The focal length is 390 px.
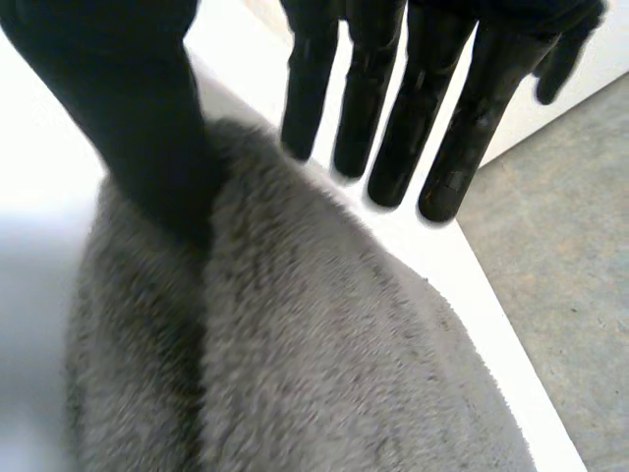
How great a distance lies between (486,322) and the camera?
1.893 feet

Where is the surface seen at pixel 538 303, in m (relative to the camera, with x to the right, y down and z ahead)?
(0.400, 0.124, 0.677)

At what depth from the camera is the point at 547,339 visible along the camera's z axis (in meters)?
0.643

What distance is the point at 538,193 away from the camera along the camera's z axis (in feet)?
2.492

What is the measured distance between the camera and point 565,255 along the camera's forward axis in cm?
67.8

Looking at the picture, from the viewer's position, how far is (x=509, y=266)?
29.03 inches

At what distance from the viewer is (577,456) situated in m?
0.545

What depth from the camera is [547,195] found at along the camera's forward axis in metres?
0.745

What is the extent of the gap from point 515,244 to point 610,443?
0.345m

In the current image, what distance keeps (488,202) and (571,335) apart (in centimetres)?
31.2

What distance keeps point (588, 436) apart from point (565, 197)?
0.404 m

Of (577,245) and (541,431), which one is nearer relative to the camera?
(541,431)

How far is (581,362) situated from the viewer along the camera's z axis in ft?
1.967

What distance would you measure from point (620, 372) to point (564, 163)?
38.7cm

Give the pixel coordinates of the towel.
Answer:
[296, 374]

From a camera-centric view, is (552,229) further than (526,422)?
Yes

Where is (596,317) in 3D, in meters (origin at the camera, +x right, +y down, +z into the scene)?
(0.454, 0.134, 0.611)

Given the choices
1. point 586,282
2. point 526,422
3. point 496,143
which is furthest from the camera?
point 496,143
